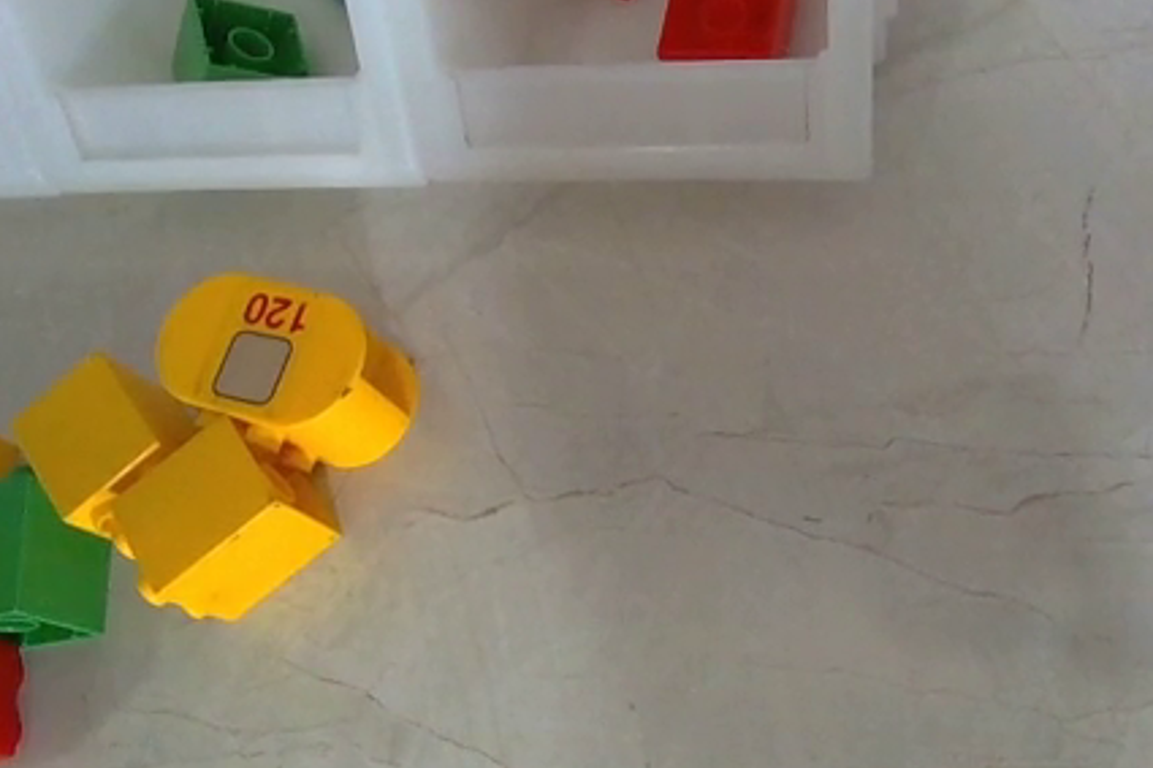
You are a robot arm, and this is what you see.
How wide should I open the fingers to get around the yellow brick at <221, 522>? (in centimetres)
About 4.4 centimetres.
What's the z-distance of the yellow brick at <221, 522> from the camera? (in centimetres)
Somewhere near 26.4 centimetres.
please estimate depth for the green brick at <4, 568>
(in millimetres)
It's roughly 272 millimetres from the lens.
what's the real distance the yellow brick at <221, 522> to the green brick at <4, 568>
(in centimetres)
The distance is about 6.2 centimetres.
